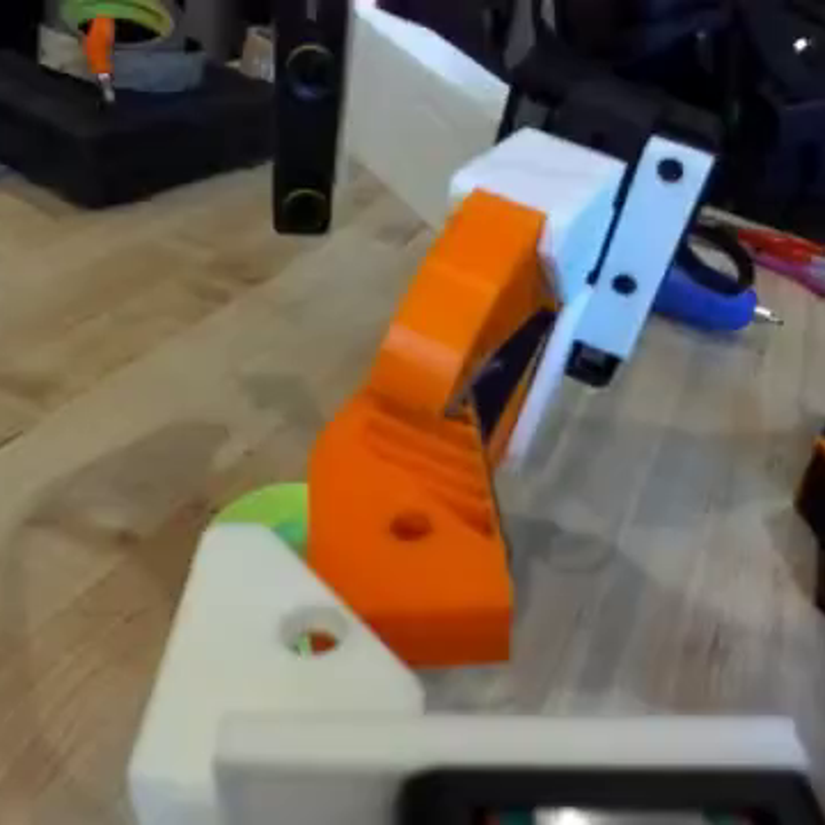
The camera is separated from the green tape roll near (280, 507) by 0.371 m.
